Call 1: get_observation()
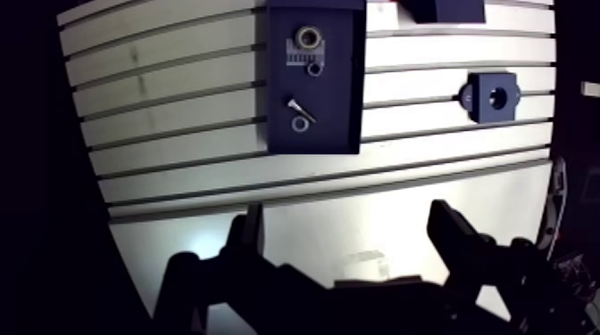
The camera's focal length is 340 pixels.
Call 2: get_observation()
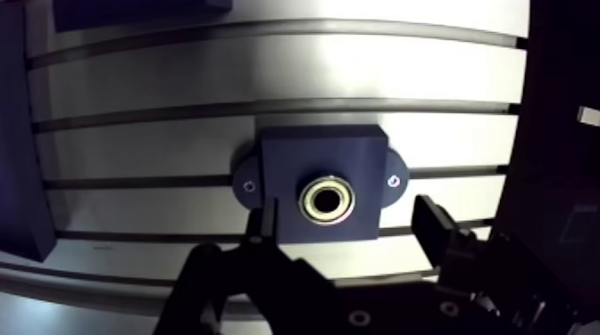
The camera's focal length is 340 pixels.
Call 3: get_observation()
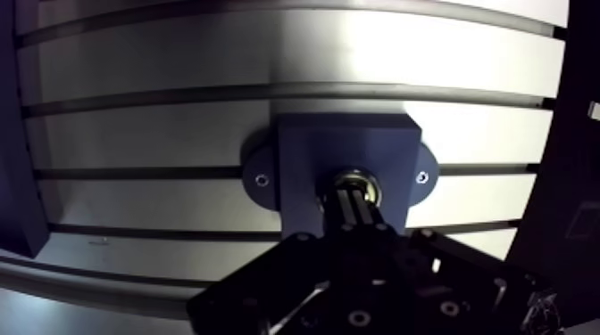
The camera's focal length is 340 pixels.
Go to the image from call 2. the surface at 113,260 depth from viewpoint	26.6 centimeters.
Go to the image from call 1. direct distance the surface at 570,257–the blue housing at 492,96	222.4 centimeters.
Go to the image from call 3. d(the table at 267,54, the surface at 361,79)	5.2 centimeters.
